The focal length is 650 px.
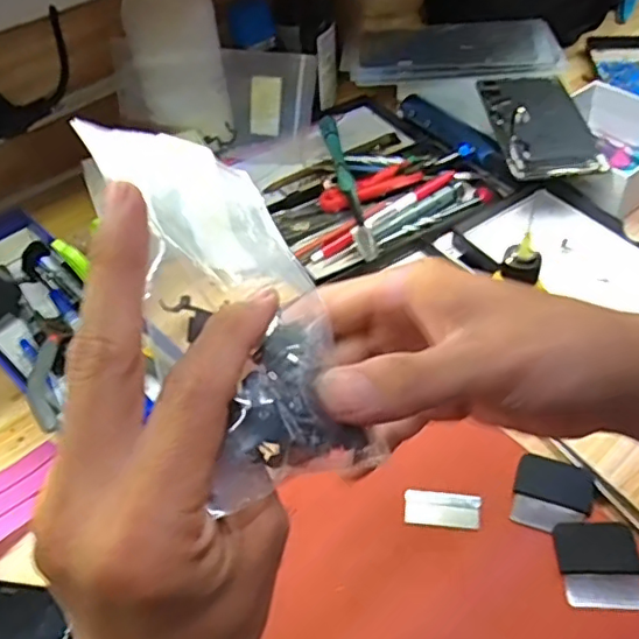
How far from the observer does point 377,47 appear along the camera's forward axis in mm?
595

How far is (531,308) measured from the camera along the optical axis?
0.773ft

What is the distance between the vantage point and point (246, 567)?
188mm

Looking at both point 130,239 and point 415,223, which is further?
point 415,223

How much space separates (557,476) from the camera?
36.0 centimetres

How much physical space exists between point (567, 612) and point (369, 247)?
0.257 meters

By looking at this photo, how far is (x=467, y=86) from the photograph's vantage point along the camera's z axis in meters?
0.574

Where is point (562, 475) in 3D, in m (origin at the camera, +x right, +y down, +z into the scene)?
(0.134, 0.086, 0.360)

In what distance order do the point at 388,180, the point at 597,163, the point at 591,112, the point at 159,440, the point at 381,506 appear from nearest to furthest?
the point at 159,440 < the point at 381,506 < the point at 597,163 < the point at 388,180 < the point at 591,112

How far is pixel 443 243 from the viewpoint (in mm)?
491

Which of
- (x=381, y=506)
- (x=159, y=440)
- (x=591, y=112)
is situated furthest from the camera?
(x=591, y=112)

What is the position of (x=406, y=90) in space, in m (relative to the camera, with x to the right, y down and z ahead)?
(0.081, -0.213, 0.607)

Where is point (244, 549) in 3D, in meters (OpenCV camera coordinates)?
(-0.022, 0.067, 0.189)

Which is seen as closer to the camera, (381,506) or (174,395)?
(174,395)

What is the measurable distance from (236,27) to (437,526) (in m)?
0.449

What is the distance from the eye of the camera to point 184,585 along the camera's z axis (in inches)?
6.59

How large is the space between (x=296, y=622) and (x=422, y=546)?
7.4 centimetres

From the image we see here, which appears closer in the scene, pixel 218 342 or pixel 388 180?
pixel 218 342

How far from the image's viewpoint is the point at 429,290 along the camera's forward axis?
24.9 cm

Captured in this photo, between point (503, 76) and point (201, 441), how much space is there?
1.632ft

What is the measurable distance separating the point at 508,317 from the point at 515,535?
16.0 cm

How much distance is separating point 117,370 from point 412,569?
21.3cm

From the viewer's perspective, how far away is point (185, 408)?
17.5 centimetres
